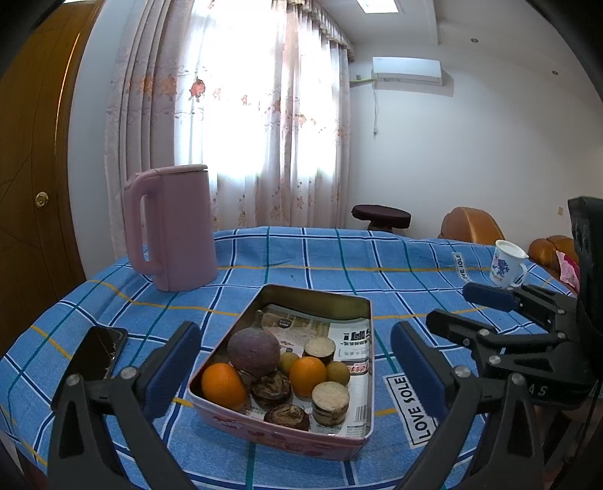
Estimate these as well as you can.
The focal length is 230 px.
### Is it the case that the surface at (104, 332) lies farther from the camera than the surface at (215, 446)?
Yes

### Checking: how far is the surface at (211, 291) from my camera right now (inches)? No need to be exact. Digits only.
15

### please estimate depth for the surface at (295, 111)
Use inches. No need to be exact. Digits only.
57

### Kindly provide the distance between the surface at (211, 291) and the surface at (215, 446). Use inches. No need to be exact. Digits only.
11

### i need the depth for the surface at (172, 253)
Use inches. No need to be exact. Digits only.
14

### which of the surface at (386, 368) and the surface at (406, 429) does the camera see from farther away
surface at (386, 368)

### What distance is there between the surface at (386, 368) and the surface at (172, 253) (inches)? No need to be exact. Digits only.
14

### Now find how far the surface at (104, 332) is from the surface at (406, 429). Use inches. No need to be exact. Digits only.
15

